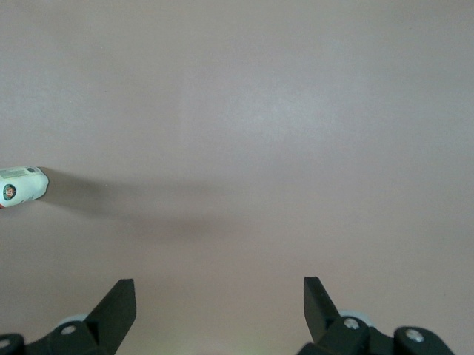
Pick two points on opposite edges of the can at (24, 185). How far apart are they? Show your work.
Actual size ≈ 7.1 cm
Opposite edges: (24, 167), (24, 202)
Size in the image = 202 - 167 = 35 px
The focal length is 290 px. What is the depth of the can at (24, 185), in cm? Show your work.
Depth = focal length × actual size / size in the image = 290 × 7.1 / 35 = 58.8 cm
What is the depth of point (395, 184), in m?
0.63
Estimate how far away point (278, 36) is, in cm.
58.8
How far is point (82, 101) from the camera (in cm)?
59.9
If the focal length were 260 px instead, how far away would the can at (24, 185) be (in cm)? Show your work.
Depth = focal length × actual size / size in the image = 260 × 7.1 / 35 = 52.7 cm
